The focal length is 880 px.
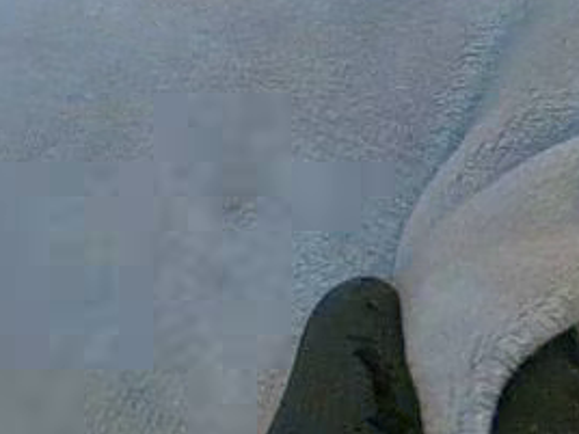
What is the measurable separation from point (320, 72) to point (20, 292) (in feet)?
0.167

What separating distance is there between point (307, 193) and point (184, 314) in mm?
23

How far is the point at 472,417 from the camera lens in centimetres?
6.7

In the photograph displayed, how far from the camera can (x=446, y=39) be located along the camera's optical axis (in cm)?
11.7

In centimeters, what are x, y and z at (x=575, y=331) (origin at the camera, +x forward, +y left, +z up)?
(7.7, -2.6, -1.0)

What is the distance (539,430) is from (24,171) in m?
0.091

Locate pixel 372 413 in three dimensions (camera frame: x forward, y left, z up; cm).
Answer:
(6.8, -0.6, -1.5)

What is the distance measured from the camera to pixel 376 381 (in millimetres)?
71

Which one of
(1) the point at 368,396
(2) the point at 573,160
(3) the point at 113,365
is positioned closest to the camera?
(1) the point at 368,396

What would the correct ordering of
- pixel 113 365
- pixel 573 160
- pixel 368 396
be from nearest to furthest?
pixel 368 396, pixel 573 160, pixel 113 365

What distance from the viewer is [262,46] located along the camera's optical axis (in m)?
0.130

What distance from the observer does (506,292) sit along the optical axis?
76 mm

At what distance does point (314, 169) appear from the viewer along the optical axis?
0.119 m

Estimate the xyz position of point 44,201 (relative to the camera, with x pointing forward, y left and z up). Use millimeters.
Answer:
(128, 35, 2)

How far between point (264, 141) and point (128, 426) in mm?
42

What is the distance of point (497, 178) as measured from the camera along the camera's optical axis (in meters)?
0.093

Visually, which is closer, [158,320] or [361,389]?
[361,389]

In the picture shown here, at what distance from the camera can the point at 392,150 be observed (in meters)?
0.115

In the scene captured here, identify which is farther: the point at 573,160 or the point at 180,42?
the point at 180,42

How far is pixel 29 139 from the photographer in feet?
0.440

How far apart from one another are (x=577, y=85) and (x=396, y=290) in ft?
0.107

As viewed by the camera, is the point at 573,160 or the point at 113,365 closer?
the point at 573,160

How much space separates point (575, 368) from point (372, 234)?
0.144 ft
